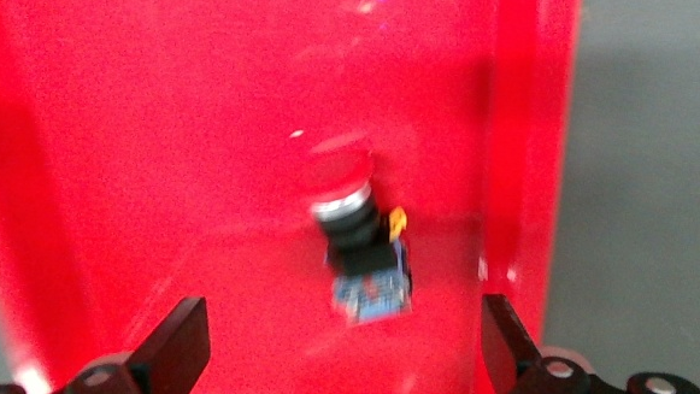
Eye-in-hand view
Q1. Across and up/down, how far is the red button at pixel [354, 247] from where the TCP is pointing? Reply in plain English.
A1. 1mm to the right and 14mm up, then it's aligned.

